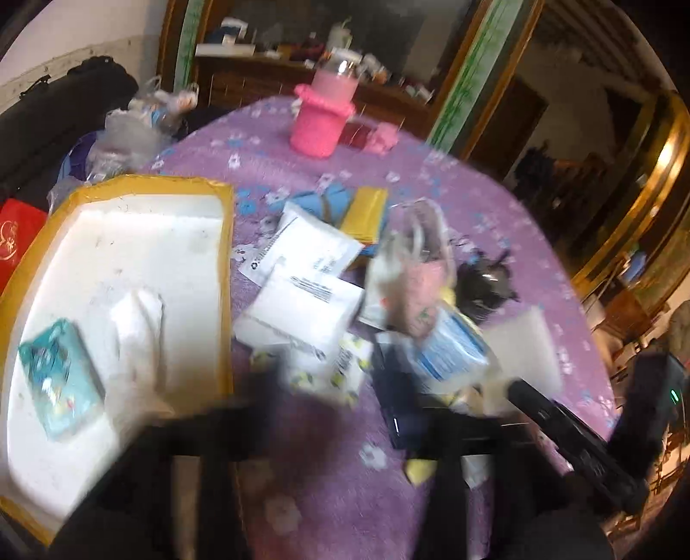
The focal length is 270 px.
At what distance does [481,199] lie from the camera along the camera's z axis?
0.529 metres

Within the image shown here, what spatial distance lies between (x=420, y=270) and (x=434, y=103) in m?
1.166

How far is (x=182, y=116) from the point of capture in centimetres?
79.1

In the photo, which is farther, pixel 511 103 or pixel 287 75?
pixel 511 103

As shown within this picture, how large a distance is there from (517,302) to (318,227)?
0.297 metres

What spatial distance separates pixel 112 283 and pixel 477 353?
0.269 m

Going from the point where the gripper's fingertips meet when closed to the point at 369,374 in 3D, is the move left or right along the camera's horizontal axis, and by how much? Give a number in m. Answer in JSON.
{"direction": "right", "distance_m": 0.027}

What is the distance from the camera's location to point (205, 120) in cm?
87.2

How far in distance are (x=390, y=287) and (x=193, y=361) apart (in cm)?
15.5

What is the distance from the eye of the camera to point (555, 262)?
492 mm

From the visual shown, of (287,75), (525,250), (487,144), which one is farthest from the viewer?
(487,144)

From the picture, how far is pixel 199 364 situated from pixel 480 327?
0.868ft

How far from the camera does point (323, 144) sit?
36.7 centimetres

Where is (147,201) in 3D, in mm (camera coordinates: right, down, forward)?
(-173, -76, 196)

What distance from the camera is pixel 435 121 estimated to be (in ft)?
3.295

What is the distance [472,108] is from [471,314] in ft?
4.218

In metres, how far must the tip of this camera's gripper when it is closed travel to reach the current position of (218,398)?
0.078

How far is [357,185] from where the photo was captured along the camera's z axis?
35.5 centimetres

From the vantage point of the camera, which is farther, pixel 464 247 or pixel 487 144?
pixel 487 144

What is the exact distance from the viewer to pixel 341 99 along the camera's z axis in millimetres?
314

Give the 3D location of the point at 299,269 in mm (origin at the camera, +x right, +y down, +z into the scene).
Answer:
(-25, -10, 198)

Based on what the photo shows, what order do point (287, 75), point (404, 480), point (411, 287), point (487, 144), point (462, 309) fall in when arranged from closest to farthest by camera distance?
point (404, 480) < point (411, 287) < point (462, 309) < point (287, 75) < point (487, 144)

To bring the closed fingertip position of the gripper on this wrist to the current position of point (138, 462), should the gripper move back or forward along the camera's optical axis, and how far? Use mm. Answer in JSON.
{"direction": "back", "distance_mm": 89}

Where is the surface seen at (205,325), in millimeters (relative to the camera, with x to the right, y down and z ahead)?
(-87, 29, 165)

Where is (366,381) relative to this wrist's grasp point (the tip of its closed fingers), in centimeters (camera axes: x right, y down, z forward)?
(2.4, 3.4, 4.7)

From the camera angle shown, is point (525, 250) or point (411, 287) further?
point (525, 250)

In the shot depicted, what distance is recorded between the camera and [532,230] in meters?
0.563
